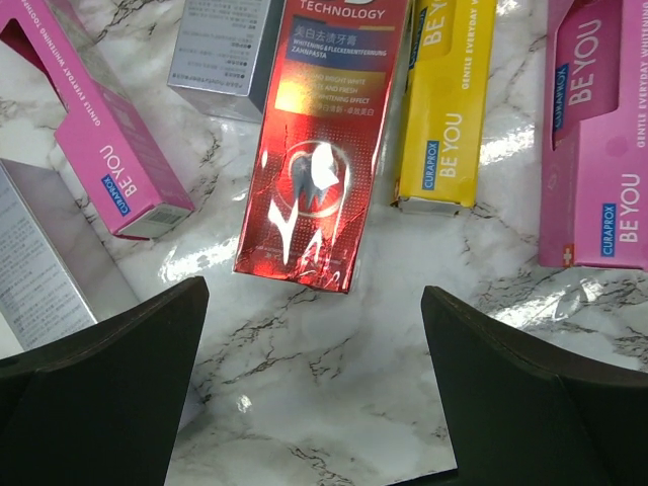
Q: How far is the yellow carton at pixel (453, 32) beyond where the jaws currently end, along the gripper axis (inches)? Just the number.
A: 4.0
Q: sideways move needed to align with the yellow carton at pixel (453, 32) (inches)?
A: 2.4 right
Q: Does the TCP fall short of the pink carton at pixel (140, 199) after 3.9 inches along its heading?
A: no
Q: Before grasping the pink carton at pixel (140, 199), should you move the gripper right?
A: no
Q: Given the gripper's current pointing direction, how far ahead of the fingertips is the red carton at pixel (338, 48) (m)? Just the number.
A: 0.103
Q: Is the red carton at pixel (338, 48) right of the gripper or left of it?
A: right
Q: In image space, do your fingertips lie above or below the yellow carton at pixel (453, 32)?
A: below
